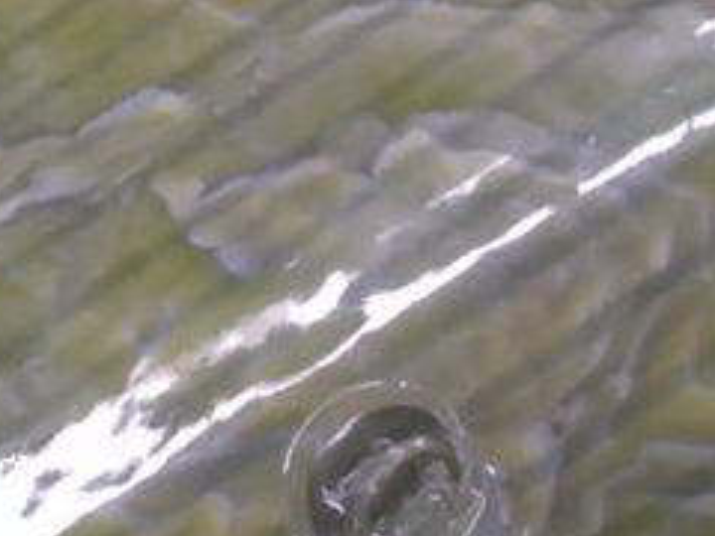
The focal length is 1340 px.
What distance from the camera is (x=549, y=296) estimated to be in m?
0.563

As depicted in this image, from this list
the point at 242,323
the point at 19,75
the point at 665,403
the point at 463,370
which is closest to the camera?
the point at 665,403

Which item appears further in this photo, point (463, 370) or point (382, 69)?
point (382, 69)

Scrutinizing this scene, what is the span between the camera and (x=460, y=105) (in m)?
0.619

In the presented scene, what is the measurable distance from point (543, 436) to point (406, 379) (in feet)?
0.218

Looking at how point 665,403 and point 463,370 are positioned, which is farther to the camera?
point 463,370

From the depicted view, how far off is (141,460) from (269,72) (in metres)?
0.198

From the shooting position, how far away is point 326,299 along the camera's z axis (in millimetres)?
601

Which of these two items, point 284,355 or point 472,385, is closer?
point 472,385

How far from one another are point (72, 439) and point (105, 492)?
3.3 centimetres

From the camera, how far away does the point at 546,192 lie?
0.584m

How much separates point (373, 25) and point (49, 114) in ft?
0.572

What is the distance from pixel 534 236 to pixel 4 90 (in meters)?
0.304

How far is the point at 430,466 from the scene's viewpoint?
20.80 inches

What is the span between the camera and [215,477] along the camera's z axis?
582 millimetres

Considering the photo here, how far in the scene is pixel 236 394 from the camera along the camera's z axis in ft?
1.955

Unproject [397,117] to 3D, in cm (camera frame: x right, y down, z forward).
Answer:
(1.9, -6.9, 62.9)

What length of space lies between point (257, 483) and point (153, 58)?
0.239 meters

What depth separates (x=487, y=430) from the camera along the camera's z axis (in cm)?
54.7

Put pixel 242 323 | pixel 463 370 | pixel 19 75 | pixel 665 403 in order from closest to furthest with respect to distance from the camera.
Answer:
pixel 665 403, pixel 463 370, pixel 242 323, pixel 19 75

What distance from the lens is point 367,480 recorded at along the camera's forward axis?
0.531m

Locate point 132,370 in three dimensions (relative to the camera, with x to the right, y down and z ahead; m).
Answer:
(-0.102, 0.047, 0.621)

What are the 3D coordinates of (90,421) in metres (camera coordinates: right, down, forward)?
(-0.120, 0.070, 0.617)
